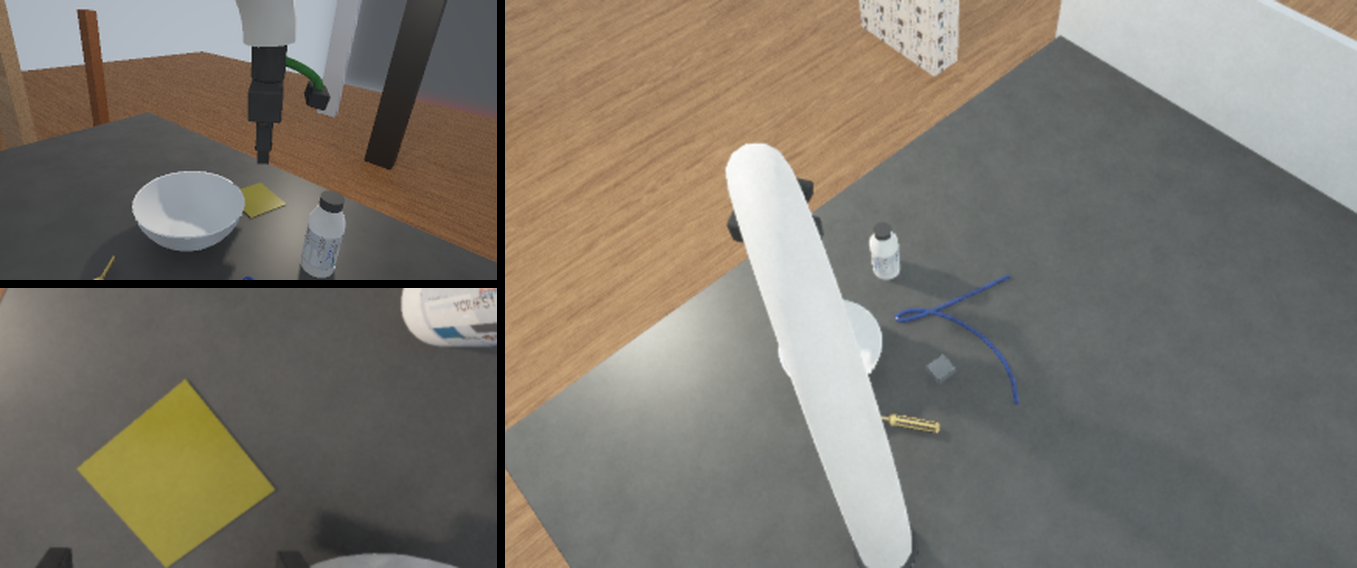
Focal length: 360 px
Looking through the camera, the point at <116, 455> is about 190 mm away.
Measured from the camera, the tile at <176, 476> is 199 mm away.
Between the point at <167, 374> and the point at <446, 525>, the one that lies farther from the camera is the point at <446, 525>.
In camera coordinates, the point at <144, 564> has a depth of 209 mm.
In camera coordinates, the point at <486, 404> has a depth of 222 mm.
The camera's distance to the point at <135, 347> comes out to 183 mm.
